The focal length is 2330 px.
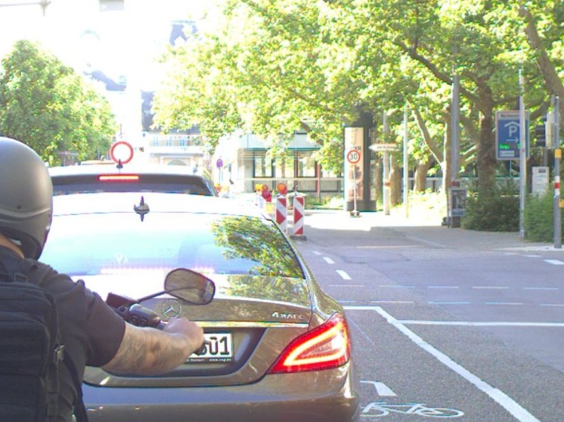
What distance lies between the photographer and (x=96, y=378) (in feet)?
16.9

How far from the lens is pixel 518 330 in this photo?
23.9 m

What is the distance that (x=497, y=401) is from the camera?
16.0 m

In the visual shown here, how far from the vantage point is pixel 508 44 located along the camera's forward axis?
2713 inches

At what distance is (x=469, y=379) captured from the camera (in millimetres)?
17724

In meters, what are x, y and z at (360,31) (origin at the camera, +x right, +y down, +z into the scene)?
(2.55, -5.79, 75.37)

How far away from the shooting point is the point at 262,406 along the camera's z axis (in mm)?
9455

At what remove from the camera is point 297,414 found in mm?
9644

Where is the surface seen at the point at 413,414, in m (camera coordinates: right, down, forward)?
(0.85, 1.31, 15.04)

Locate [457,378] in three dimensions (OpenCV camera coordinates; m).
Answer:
(1.34, 1.27, 17.80)

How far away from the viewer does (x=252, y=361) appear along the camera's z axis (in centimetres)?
964

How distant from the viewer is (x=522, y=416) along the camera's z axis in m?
15.0
